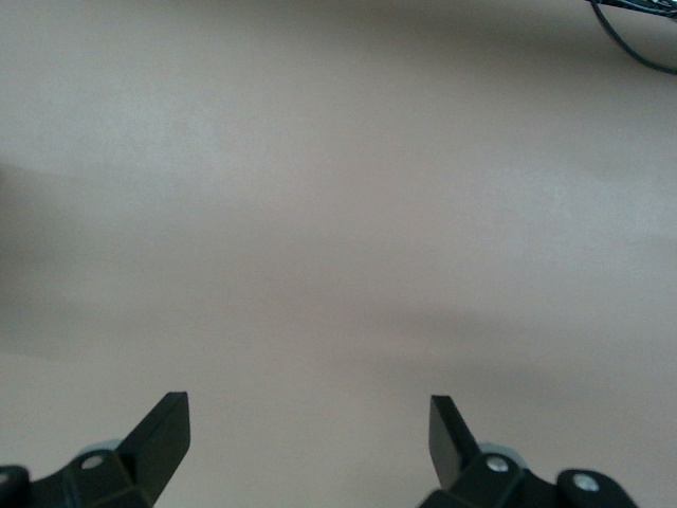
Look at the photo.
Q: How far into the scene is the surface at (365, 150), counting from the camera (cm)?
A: 55.2 cm
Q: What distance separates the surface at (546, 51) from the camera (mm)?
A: 547 mm
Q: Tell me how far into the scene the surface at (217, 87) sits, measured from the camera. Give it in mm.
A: 537 mm
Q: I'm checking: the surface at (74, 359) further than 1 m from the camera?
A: no
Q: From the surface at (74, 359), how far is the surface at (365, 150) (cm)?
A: 49.5 cm
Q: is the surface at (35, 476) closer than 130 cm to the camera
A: yes
